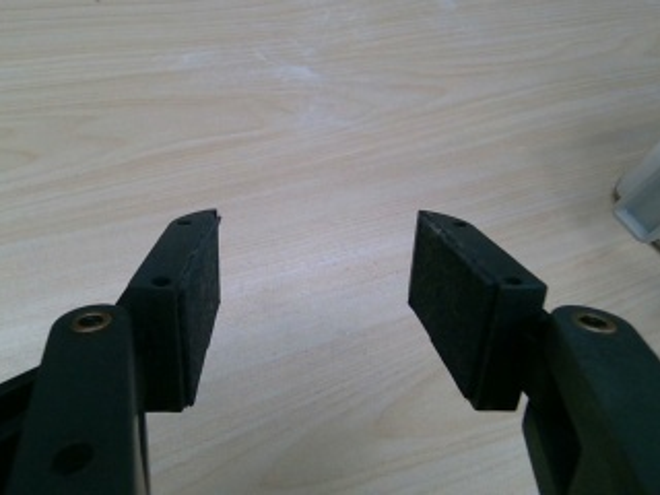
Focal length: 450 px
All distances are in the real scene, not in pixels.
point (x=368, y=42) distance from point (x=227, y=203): 17.6 centimetres.
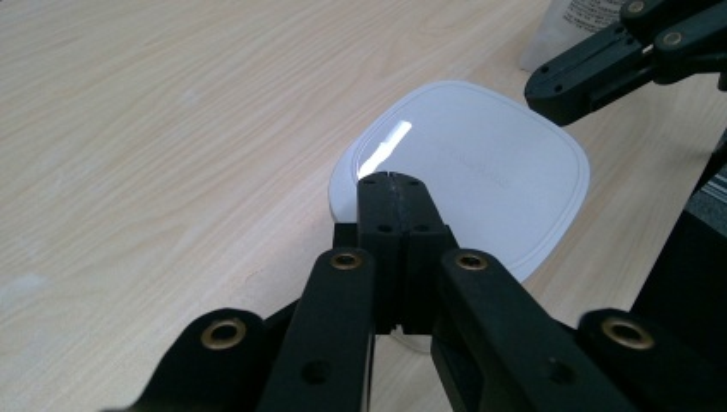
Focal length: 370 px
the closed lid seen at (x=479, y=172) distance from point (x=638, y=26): 10.0 centimetres.
